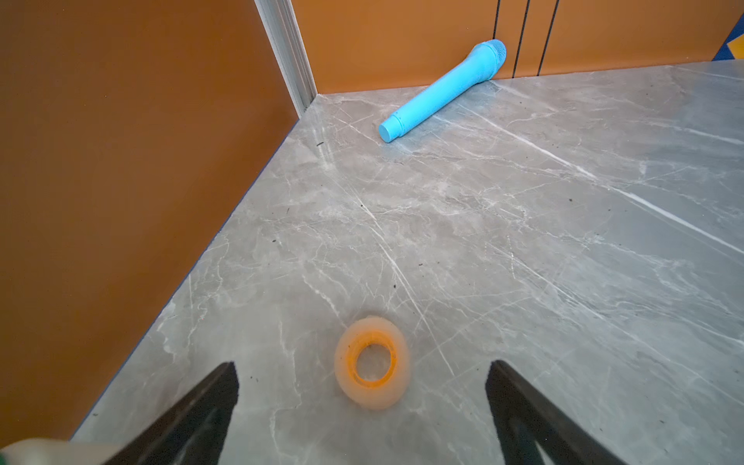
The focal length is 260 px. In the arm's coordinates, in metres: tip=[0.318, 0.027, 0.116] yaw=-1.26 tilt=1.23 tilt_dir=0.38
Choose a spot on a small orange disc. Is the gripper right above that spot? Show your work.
Small orange disc: pixel (376, 394)
Going straight down, the gripper lands at: (387, 427)
Offset right in the image ≈ -0.005 m
Offset up in the image ≈ 0.014 m
Image right, in the arm's axes = (cos(yaw), sin(yaw)) = (cos(-1.26), sin(-1.26)) = (0.306, -0.952)
Image up, in the arm's axes = (-sin(yaw), cos(yaw)) = (0.952, 0.306)
Move = offset right * image right + offset up * image up = -0.005 * (0.306, -0.952) + 0.014 * (0.952, 0.306) = (0.012, 0.009) m
New position = tip + move = (0.318, 0.027) + (0.012, 0.009) = (0.330, 0.036) m
Length of the move = sqrt(0.012^2 + 0.009^2) = 0.015 m
Lined up (within 0.02 m)? 0.015 < 0.02, so yes
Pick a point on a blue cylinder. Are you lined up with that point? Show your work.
Blue cylinder: pixel (479, 66)
Going straight down, the gripper lands at: (387, 427)
Offset right in the image ≈ 0.167 m
Offset up in the image ≈ 0.388 m
Image right, in the arm's axes = (cos(yaw), sin(yaw)) = (cos(-1.26), sin(-1.26)) = (0.306, -0.952)
Image up, in the arm's axes = (-sin(yaw), cos(yaw)) = (0.952, 0.306)
Move = offset right * image right + offset up * image up = 0.167 * (0.306, -0.952) + 0.388 * (0.952, 0.306) = (0.420, -0.040) m
New position = tip + move = (0.318, 0.027) + (0.420, -0.040) = (0.738, -0.013) m
Length of the move = sqrt(0.420^2 + (-0.040)^2) = 0.422 m
Lined up (within 0.02 m)? 0.422 >= 0.02, so no
